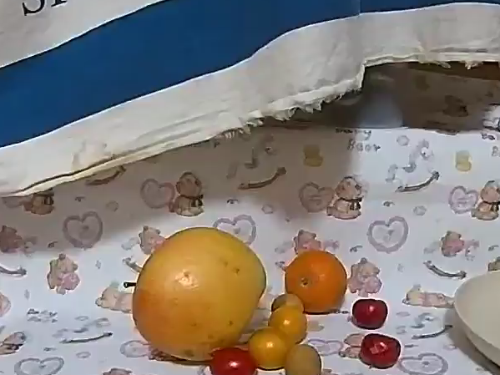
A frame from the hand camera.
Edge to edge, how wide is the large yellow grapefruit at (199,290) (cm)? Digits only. 7.3
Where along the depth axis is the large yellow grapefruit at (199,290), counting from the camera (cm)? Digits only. 30.3
